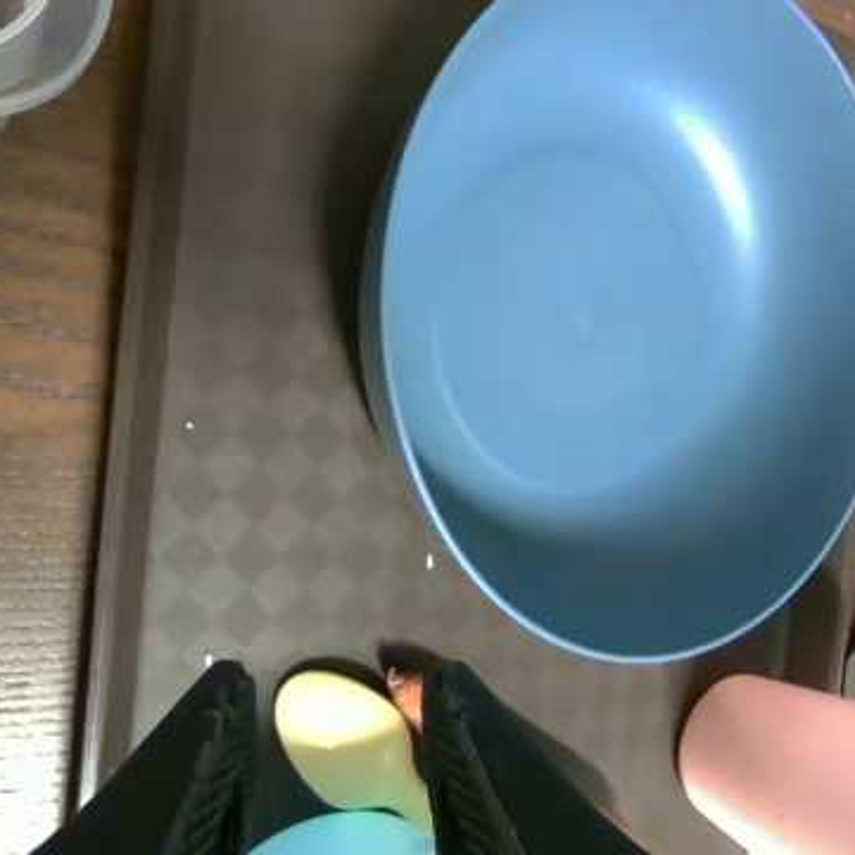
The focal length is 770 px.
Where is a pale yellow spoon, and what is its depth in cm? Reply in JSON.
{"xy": [340, 725], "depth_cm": 22.7}
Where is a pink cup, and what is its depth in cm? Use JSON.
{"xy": [827, 775], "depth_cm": 24.3}
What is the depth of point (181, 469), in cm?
20.9
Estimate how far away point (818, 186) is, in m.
0.260
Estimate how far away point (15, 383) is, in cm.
19.1
